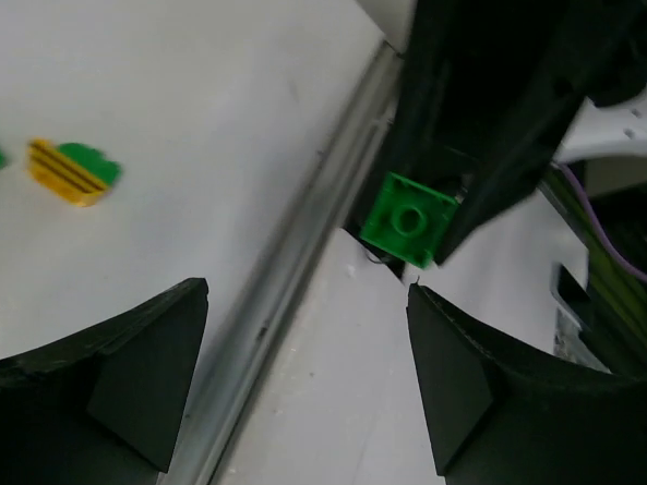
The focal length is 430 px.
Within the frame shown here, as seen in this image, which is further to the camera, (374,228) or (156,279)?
(156,279)

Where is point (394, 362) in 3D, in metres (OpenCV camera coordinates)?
(0.088, 0.148, 0.528)

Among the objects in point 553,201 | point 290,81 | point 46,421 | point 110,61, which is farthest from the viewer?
point 553,201

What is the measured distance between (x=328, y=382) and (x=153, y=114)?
325 millimetres

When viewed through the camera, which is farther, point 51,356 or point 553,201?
point 553,201

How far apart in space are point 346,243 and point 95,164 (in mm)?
283

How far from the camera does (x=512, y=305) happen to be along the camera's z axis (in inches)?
28.00

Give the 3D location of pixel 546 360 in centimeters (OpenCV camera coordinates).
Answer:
(4.3, 2.3, 8.2)

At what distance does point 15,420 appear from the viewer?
5.8cm

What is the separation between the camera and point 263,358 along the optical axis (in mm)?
429

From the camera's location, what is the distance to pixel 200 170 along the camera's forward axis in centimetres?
43.0

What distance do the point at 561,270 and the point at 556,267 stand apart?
13 millimetres

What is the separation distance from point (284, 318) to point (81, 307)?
0.193 meters

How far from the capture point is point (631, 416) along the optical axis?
0.151ft

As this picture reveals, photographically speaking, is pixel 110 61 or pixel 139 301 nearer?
pixel 139 301

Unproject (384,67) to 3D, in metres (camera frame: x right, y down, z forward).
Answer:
(0.094, -0.270, 0.658)

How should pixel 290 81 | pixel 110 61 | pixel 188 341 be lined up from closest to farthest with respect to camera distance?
pixel 188 341 < pixel 110 61 < pixel 290 81

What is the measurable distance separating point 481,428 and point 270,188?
41.6 centimetres

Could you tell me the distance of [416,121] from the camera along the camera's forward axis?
198 mm

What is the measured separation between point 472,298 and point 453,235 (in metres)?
0.510

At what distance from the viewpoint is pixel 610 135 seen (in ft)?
1.416

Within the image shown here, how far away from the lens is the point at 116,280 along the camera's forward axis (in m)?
0.358

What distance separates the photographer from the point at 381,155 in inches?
7.60
